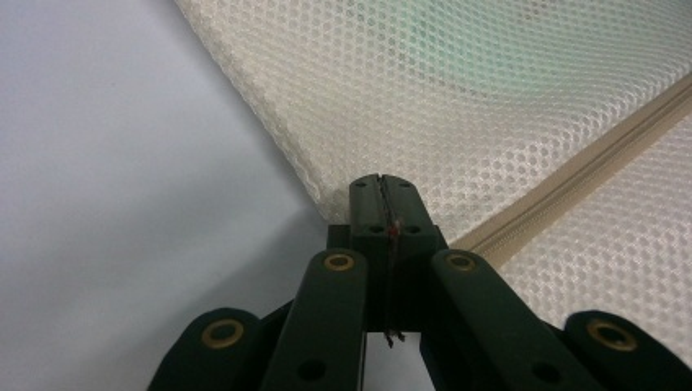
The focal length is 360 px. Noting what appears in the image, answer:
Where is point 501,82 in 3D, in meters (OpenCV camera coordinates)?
(0.062, -0.045, 0.141)

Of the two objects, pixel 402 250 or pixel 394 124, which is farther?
pixel 394 124

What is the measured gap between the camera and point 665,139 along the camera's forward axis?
13.9 centimetres

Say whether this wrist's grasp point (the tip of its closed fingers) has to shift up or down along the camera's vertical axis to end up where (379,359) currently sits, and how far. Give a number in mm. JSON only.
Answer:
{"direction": "down", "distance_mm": 40}

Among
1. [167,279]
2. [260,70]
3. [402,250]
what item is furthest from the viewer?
[260,70]

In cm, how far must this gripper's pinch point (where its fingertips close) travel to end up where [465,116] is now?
5.5

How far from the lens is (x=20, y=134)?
0.11m

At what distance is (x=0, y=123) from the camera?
0.349ft

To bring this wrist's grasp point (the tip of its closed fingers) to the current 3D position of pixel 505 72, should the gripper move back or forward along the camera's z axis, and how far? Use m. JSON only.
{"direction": "forward", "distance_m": 0.029}

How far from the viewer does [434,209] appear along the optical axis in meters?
0.10

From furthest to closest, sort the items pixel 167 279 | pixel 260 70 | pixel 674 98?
pixel 674 98 → pixel 260 70 → pixel 167 279

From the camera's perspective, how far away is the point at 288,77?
0.13m

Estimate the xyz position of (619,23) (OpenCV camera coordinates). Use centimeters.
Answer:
(12.7, -8.0, 16.4)

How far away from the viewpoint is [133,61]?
0.12 metres

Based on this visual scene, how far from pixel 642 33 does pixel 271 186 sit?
0.595ft

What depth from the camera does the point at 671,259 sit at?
11.8 centimetres

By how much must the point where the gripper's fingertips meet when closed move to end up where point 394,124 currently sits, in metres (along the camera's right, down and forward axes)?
(0.008, -0.033, 0.013)

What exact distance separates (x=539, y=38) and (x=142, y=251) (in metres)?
0.17

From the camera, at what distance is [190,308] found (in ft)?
0.32

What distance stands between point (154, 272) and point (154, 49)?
79 mm

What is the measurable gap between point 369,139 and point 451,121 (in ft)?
0.13

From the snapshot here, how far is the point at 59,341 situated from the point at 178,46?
99mm

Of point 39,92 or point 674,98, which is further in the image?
point 674,98

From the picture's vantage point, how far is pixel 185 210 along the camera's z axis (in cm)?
10.6

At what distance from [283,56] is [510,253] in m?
0.10

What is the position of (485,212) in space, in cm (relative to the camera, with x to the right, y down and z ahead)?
(4.2, 0.5, 10.5)

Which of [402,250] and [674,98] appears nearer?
[402,250]
